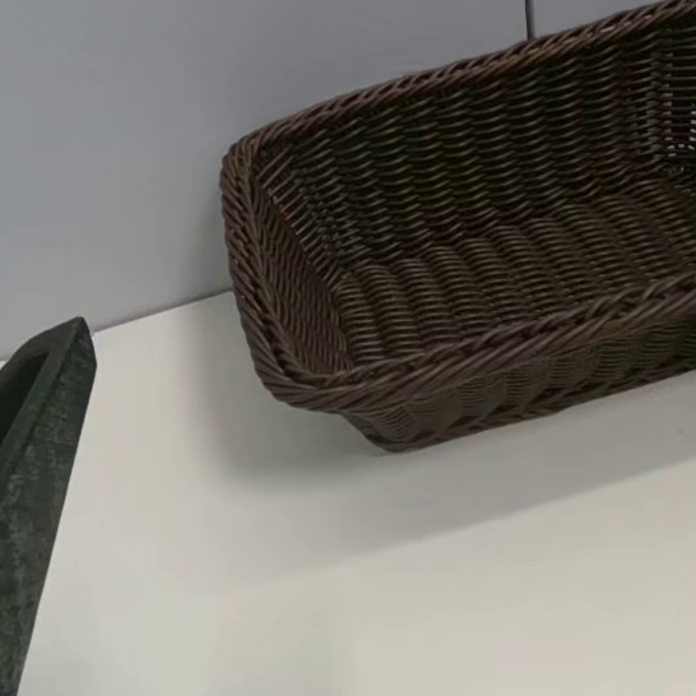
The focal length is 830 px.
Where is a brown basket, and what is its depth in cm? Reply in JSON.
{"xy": [641, 181], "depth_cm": 48.8}
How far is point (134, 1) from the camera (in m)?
0.392
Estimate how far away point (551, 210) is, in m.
0.492
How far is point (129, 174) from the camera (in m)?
0.460
